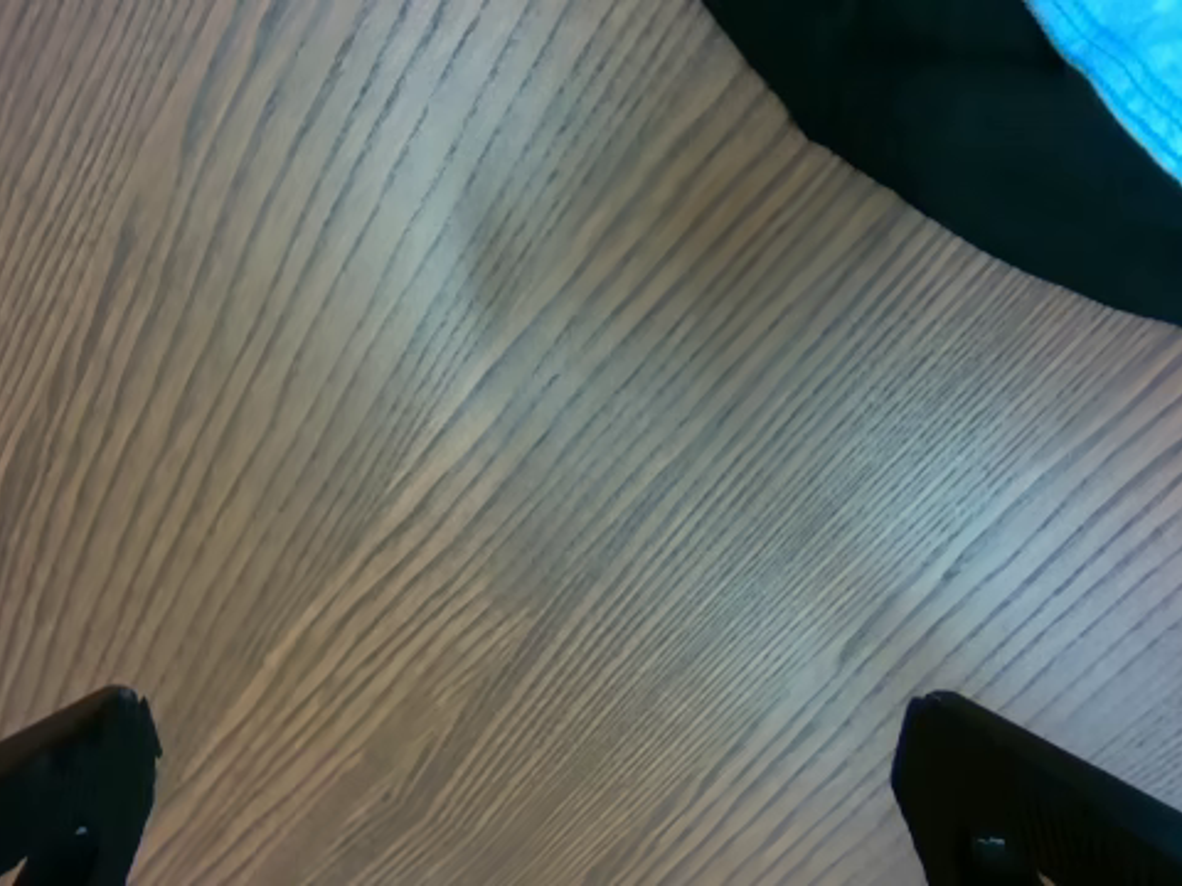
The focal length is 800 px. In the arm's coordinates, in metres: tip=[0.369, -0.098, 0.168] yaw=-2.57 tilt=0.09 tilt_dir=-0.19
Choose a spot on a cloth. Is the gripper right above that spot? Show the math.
Cloth: at (934, 87)
Going straight down, the gripper lands at: (564, 351)
Offset right in the image ≈ 0.101 m
Offset up in the image ≈ 0.079 m
Image right, in the arm's axes = (cos(yaw), sin(yaw)) = (cos(-2.57), sin(-2.57)) = (-0.841, -0.541)
Image up, in the arm's axes = (-sin(yaw), cos(yaw)) = (0.541, -0.841)
Move = offset right × image right + offset up × image up = 0.101 × (-0.841, -0.541) + 0.079 × (0.541, -0.841) = (-0.042, -0.121) m
New position = tip + move = (0.369, -0.098) + (-0.042, -0.121) = (0.327, -0.219) m
Length of the move = √((-0.042)² + (-0.121)²) = 0.128 m
Lined up (within 0.02 m)? 0.128 ≥ 0.02, so no
